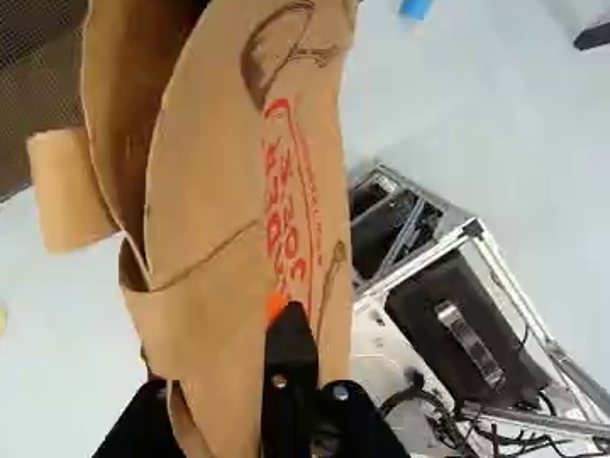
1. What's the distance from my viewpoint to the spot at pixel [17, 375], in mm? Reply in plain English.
The spot at pixel [17, 375] lies at roughly 1228 mm from the camera.
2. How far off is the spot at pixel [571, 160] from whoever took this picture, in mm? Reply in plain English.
The spot at pixel [571, 160] lies at roughly 1183 mm from the camera.
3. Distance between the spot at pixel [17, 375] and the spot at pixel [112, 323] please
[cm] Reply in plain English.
The segment joining the spot at pixel [17, 375] and the spot at pixel [112, 323] has a length of 39.9 cm.
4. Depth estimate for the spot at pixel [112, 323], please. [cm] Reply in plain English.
The estimated depth of the spot at pixel [112, 323] from the camera is 119.9 cm.
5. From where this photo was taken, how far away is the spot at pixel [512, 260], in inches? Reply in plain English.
The spot at pixel [512, 260] has a depth from the camera of 49.9 in.
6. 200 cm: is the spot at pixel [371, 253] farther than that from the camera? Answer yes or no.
No
